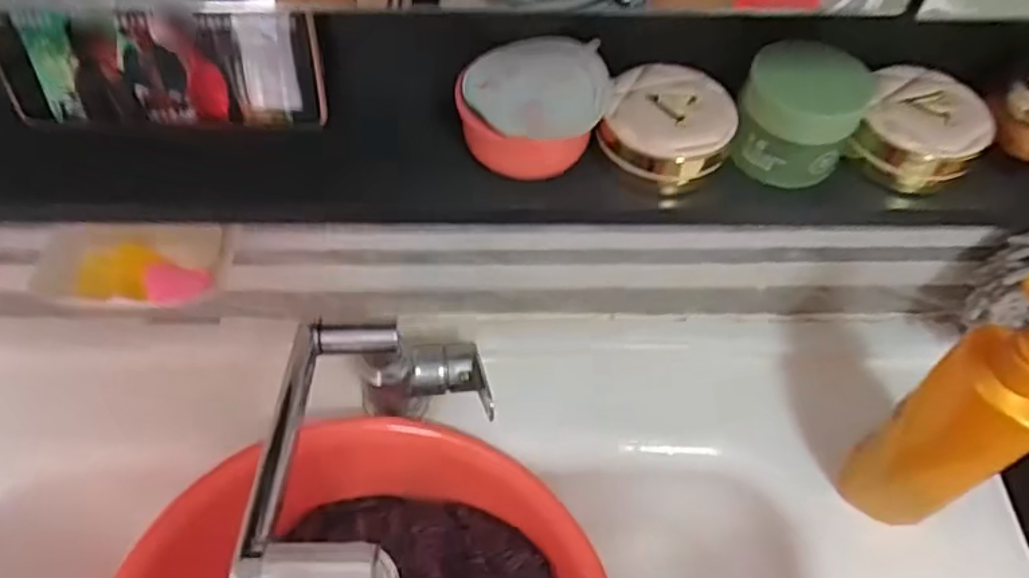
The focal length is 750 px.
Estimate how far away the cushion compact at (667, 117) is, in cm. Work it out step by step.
Edges: (597, 127), (737, 127)
True size ≈ 7.8 cm
Size in pixels = 737 - 597 = 140 px
Distance from the camera = focal length × true size / size in pixels = 750 × 7.8 / 140 = 41.8 cm
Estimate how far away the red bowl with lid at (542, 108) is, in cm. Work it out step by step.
Edges: (453, 93), (611, 93)
True size ≈ 8.4 cm
Size in pixels = 611 - 453 = 158 px
Distance from the camera = focal length × true size / size in pixels = 750 × 8.4 / 158 = 39.9 cm
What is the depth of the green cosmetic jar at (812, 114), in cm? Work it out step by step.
Edges: (829, 44), (761, 183)
True size ≈ 8.2 cm
Size in pixels = √((829 - 761)² + (183 - 44)²) = 155 px
Distance from the camera = focal length × true size / size in pixels = 750 × 8.2 / 155 = 39.7 cm
